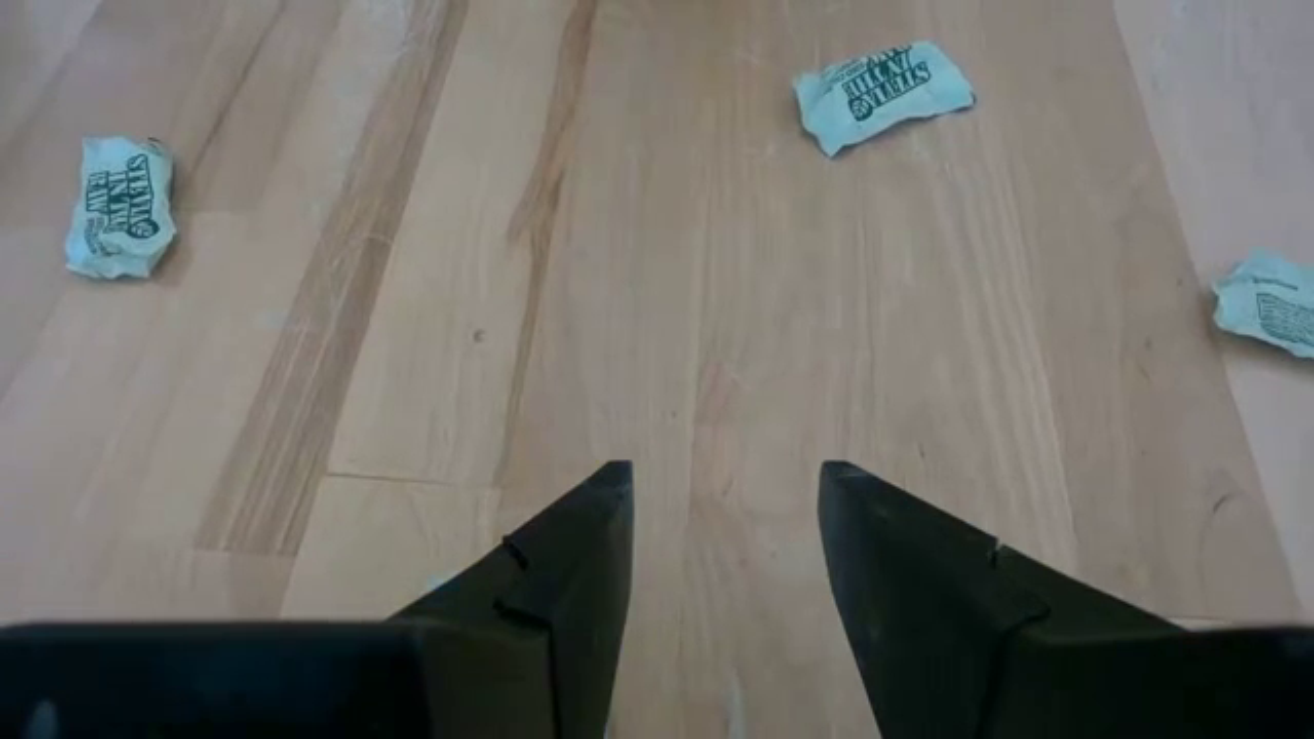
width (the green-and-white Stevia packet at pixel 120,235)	1 inch.
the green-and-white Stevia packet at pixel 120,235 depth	8 inches.
